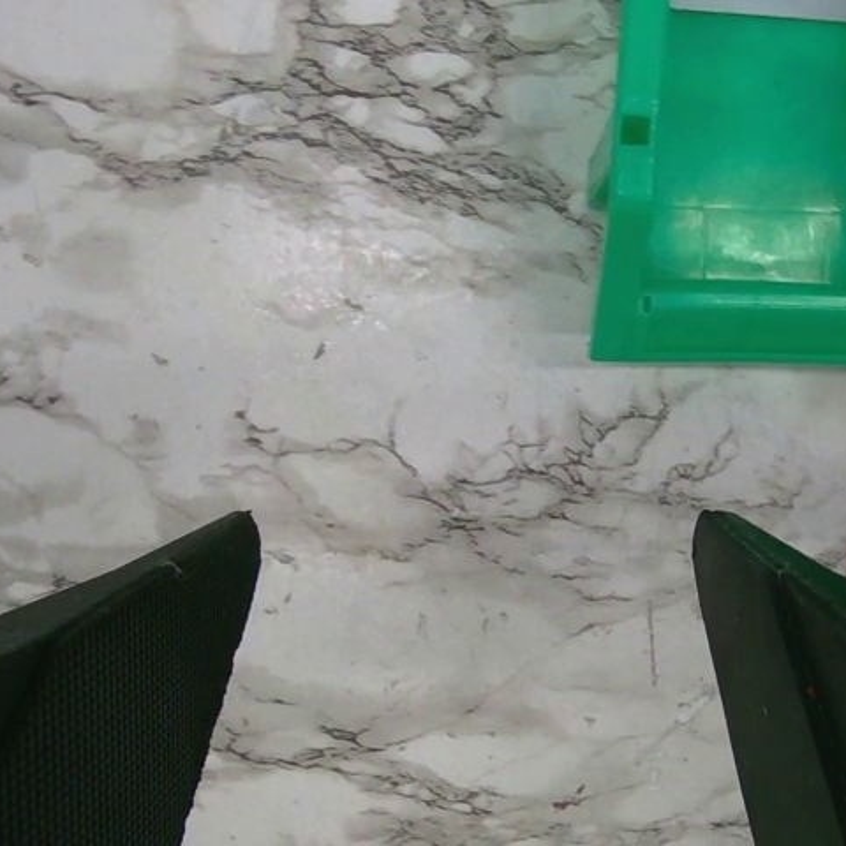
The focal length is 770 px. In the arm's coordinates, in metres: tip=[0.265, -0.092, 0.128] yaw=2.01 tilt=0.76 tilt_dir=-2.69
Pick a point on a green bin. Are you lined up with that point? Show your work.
Green bin: pixel (781, 300)
Going straight down, the gripper lands at: (492, 448)
Gap right in the image ≈ 0.082 m
Gap up in the image ≈ 0.048 m
Image right, in the arm's axes = (cos(yaw), sin(yaw)) = (cos(2.01), sin(2.01)) = (-0.425, 0.905)
Image up, in the arm's axes = (-sin(yaw), cos(yaw)) = (-0.905, -0.425)
Move = gap right * image right + gap up * image up = 0.082 * (-0.425, 0.905) + 0.048 * (-0.905, -0.425) = (-0.078, 0.054) m
New position = tip + move = (0.265, -0.092) + (-0.078, 0.054) = (0.187, -0.038) m
Distance to move = sqrt((-0.078)^2 + 0.054^2) = 0.095 m
Lined up (within 0.02 m)? 0.095 >= 0.02, so no
